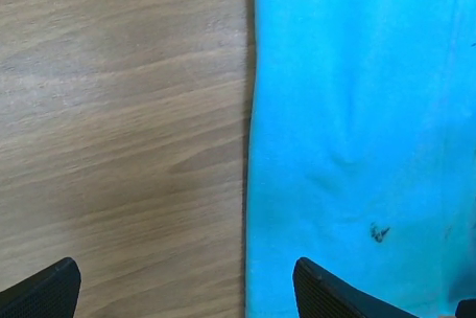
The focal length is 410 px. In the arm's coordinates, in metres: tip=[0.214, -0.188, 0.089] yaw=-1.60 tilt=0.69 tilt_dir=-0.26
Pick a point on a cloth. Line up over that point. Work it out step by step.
Cloth: at (391, 122)
Spot straight below the gripper: (163, 222)
Error right in the picture ≈ 0.129 m
Error up in the picture ≈ 0.053 m
Picture right, in the arm's axes = (cos(yaw), sin(yaw)) = (cos(-1.60), sin(-1.60)) = (-0.029, -1.000)
Picture up, in the arm's axes = (-sin(yaw), cos(yaw)) = (1.000, -0.029)
Move = error right * picture right + error up * picture up = 0.129 * (-0.029, -1.000) + 0.053 * (1.000, -0.029) = (0.049, -0.131) m
Goal = tip + move = (0.214, -0.188) + (0.049, -0.131) = (0.263, -0.319) m
Distance to move = sqrt(0.049^2 + (-0.131)^2) = 0.140 m
Already lined up (within 0.02 m)? 0.140 >= 0.02, so no
